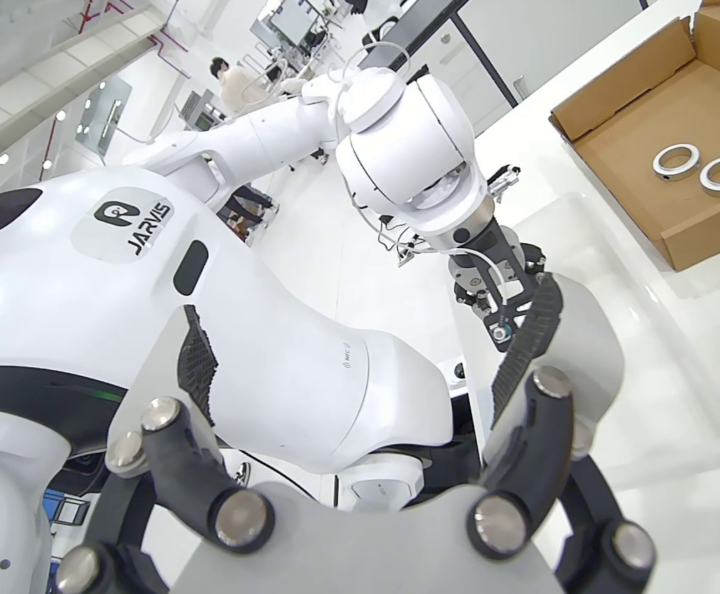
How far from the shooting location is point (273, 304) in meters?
0.420

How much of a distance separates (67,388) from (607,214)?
2.024 feet

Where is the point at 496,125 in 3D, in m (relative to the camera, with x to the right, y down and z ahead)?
(0.299, -0.383, 0.734)

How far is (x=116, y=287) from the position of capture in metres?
0.283

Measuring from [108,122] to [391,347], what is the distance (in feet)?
22.161

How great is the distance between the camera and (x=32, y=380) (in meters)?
0.259

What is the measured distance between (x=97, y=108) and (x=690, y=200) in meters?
7.102

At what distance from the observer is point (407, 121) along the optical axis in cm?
25.0

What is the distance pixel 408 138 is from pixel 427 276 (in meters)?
1.414

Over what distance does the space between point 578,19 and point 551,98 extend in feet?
1.067

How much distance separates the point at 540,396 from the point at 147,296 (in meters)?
0.312

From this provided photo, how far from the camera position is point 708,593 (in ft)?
0.746

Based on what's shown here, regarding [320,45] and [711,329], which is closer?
[711,329]

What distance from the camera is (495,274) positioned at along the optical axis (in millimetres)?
304

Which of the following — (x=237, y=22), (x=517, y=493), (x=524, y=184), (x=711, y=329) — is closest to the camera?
(x=517, y=493)

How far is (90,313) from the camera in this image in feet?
0.890

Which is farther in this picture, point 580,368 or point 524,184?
point 524,184

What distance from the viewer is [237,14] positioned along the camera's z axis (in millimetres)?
4714

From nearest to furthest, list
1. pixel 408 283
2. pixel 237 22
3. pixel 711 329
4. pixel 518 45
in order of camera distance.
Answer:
pixel 711 329
pixel 518 45
pixel 408 283
pixel 237 22

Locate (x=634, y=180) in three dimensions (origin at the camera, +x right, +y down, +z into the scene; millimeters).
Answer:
(370, -157, 428)

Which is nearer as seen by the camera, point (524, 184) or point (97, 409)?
point (97, 409)

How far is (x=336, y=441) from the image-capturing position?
45.3cm

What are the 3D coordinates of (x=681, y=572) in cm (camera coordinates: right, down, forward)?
(26.4, 22.9, 24.7)
